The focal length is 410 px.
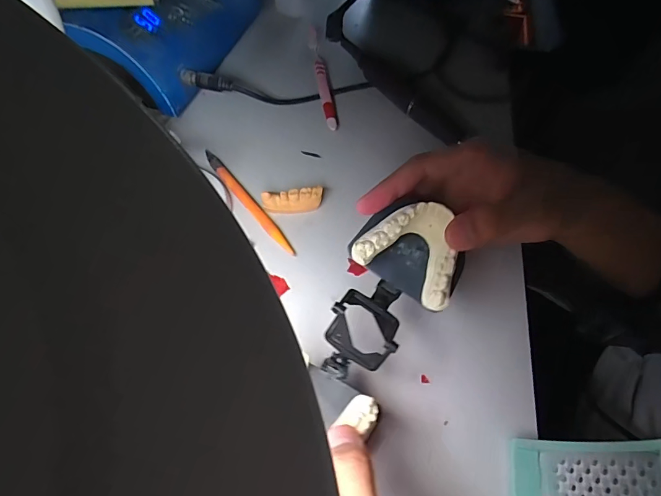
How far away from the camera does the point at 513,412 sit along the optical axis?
0.852ft

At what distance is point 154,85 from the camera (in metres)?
0.396

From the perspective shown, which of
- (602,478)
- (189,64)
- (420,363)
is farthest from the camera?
(189,64)

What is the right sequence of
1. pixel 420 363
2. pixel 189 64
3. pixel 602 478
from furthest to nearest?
pixel 189 64, pixel 420 363, pixel 602 478

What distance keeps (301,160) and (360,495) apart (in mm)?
303

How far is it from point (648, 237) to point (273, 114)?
1.146 feet

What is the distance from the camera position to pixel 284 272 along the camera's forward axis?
1.068 ft

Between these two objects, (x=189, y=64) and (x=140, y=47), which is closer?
(x=140, y=47)

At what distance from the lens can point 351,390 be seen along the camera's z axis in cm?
23.3

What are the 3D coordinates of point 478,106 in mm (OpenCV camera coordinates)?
(157, -149, 430)

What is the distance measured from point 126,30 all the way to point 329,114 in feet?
0.619

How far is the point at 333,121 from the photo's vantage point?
0.411 meters

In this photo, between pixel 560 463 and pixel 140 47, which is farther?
pixel 140 47

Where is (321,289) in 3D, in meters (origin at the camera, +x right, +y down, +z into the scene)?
(-0.006, 0.032, 0.317)

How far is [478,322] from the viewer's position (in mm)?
293

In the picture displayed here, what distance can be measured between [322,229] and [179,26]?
252 millimetres

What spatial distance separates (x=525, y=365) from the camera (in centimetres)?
27.7

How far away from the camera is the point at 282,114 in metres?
0.424

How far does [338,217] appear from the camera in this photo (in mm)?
357

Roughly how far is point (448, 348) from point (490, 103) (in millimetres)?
281

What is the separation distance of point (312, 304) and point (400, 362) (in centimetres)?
7.9

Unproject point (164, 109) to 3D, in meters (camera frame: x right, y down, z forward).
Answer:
(-0.157, -0.131, 0.414)

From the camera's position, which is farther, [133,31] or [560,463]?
[133,31]
